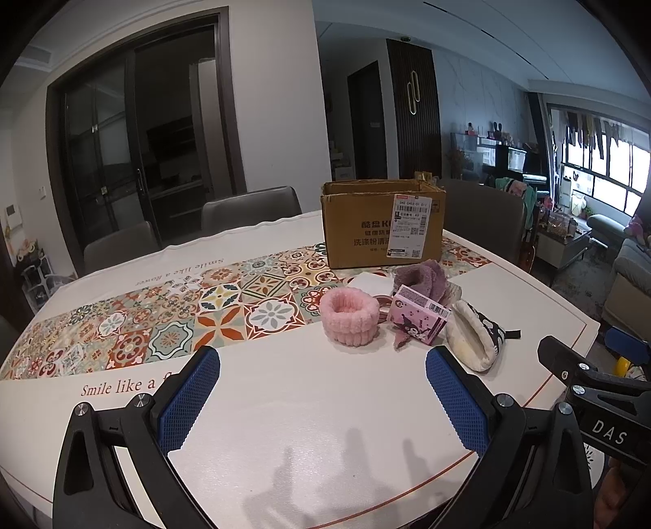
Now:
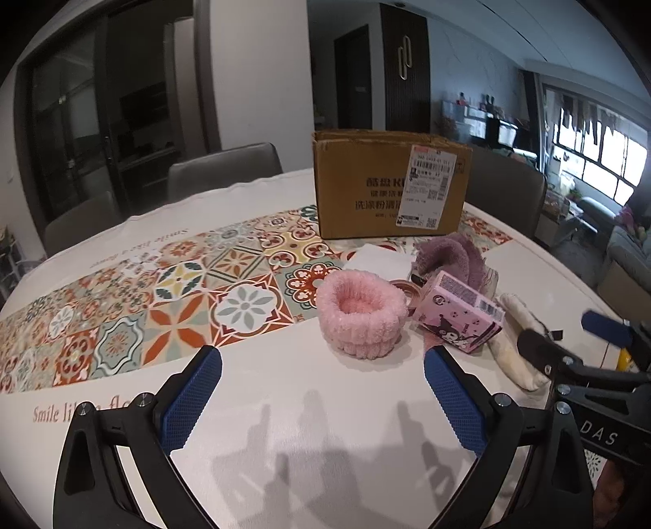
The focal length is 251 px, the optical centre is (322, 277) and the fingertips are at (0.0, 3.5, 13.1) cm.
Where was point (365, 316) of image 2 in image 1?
[349, 314]
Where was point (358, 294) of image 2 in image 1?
[349, 303]
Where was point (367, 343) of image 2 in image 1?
[351, 332]
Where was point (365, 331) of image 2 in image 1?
[349, 323]
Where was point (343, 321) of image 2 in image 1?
[335, 317]
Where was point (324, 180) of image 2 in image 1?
[329, 224]
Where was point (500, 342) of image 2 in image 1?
[454, 336]
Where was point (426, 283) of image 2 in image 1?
[395, 294]
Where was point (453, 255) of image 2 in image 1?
[421, 275]
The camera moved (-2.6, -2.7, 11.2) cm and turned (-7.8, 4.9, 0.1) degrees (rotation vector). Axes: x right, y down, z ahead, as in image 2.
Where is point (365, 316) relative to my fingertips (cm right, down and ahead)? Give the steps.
Same point in image 1: (349, 314)
Lens distortion: small
With the camera's turn undone = (349, 314) rotated by (7.8, -4.9, -0.1) degrees = (327, 279)
Shift in x = 327 - 365 = -38 px
Pixels from centre = 327 - 322 = 5 px
Depth = (focal length * move right - pixels from centre * move ahead) / shift = (251 * (-2.6) - 5 * 11.2) / (-38) = (-652.6 - 56) / (-38) = -708.6 / (-38) = 18.6 cm
Right of the camera = (x - centre x) * depth / focal length = (365 - 322) * 18.6 / 251 = 3.2 cm
Down from the camera = (y - centre y) * depth / focal length = (316 - 277) * 18.6 / 251 = 2.9 cm
From the fingertips = (right, down, depth) - fingertips = (3.2, 2.9, 18.6) - (0.0, 3.5, 13.1) = (3.2, -0.6, 5.5) cm
Would the fingertips close on that exact spot? no
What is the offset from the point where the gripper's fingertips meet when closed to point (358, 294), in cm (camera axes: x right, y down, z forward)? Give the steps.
Same point in image 1: (349, 303)
Lens distortion: small
With the camera's turn undone = (349, 303) rotated by (7.8, -4.9, -0.1) degrees = (327, 269)
Shift in x = 327 - 358 = -31 px
Pixels from centre = 327 - 322 = 5 px
Depth = (focal length * move right - pixels from centre * move ahead) / shift = (251 * (-2.6) - 5 * 11.2) / (-31) = (-652.6 - 56) / (-31) = -708.6 / (-31) = 22.9 cm
Right of the camera = (x - centre x) * depth / focal length = (358 - 322) * 22.9 / 251 = 3.3 cm
Down from the camera = (y - centre y) * depth / focal length = (294 - 277) * 22.9 / 251 = 1.6 cm
From the fingertips = (right, down, depth) - fingertips = (3.3, 1.6, 22.9) - (0.0, 3.5, 13.1) = (3.3, -1.9, 9.8) cm
Would the fingertips close on that exact spot? no
